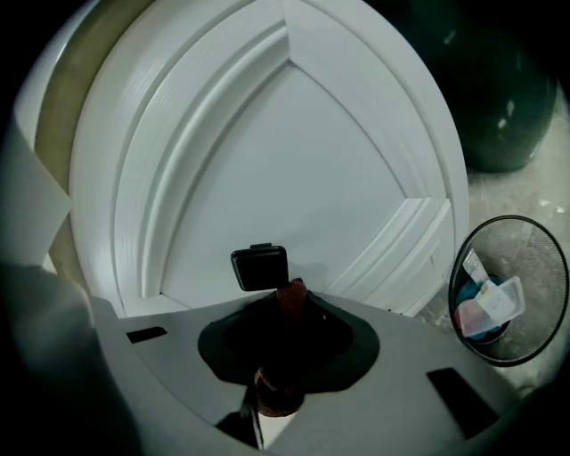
<question>what is distance between the spot at (368, 144) and the square black knob at (259, 267)
(Unit: cm) A rough figure will do. Tell me briefly.</question>
<answer>Best guess: 10 cm.</answer>
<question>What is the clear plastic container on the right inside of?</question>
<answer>A black mesh bin</answer>
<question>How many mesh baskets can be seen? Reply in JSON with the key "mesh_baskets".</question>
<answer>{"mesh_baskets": 1}</answer>
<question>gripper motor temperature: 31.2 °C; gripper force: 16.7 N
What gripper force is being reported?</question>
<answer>The reported gripper force is 16.7 N.</answer>
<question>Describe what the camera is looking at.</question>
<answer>A wide-angle view shows a white panelled surface, like a cabinet or room door, with a small black square fitting near its lower edge. The grey and black parts of the gripper fill the bottom of the picture, with dark reddish tips in the middle. Off to the right there is a round container with some items in it on a pale floor, and a large dark green object above it.</answer>
